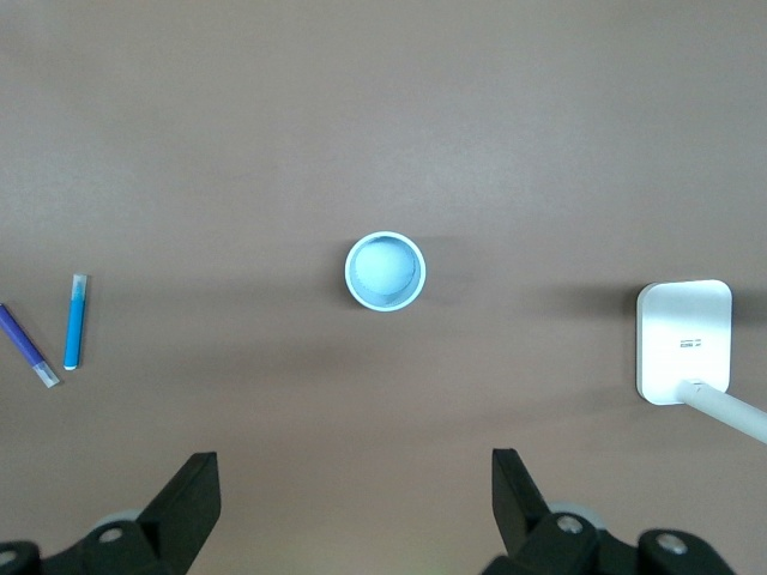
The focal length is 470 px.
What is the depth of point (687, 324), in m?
0.613
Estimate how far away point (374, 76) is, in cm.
57.9
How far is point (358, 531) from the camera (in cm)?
67.0
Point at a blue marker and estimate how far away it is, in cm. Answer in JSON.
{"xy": [80, 280], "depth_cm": 61.1}
